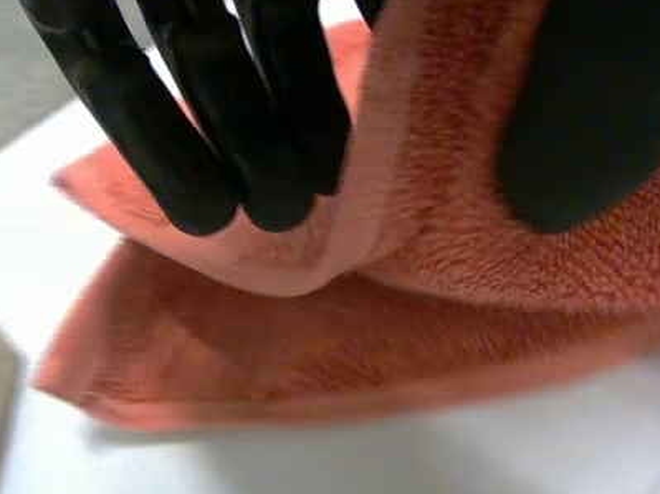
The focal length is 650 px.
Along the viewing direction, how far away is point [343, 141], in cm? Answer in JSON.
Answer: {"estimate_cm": 13.0}
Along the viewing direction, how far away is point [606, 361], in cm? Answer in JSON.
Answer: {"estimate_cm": 13.7}
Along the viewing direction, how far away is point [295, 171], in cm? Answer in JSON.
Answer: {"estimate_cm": 12.6}
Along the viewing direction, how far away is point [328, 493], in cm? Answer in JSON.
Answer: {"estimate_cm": 14.7}
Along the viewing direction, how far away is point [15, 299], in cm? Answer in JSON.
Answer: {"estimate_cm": 32.2}
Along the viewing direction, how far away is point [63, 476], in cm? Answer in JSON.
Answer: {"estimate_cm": 19.4}
